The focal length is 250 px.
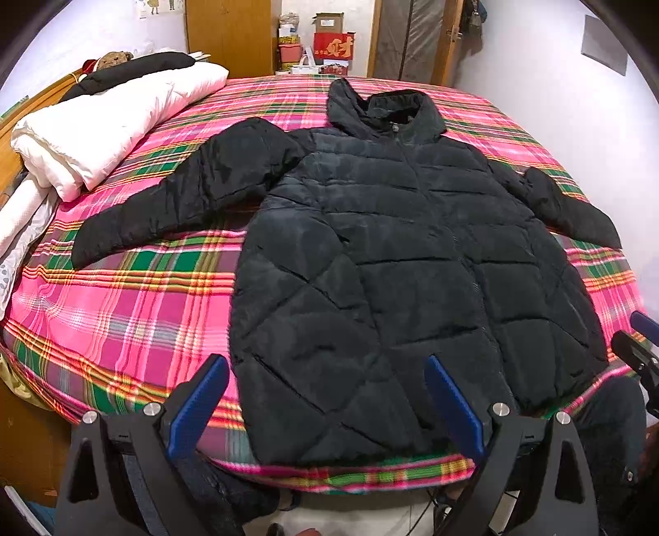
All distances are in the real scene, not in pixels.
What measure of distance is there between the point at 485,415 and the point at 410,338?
14.4cm

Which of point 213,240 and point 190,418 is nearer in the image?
point 190,418

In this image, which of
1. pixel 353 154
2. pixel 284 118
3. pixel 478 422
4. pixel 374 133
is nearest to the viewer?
pixel 478 422

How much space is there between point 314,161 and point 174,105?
74.2 centimetres

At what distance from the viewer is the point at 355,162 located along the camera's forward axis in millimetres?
345

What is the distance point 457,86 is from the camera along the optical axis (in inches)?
73.61

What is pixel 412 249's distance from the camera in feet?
0.85

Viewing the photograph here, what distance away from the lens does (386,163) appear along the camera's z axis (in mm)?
355

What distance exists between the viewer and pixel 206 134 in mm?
514

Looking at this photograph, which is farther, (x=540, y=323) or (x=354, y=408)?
(x=540, y=323)

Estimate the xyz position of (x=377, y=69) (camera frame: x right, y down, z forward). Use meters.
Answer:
(0.600, -2.478, 2.129)

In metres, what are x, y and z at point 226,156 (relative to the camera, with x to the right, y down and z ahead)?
(-0.137, -0.174, 0.302)

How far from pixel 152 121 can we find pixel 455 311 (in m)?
0.92

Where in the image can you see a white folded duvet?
(103, 128)

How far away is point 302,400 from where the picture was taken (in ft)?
0.53

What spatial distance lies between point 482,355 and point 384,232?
16.5 cm

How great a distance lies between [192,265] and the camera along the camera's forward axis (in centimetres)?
27.9

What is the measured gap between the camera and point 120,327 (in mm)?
224
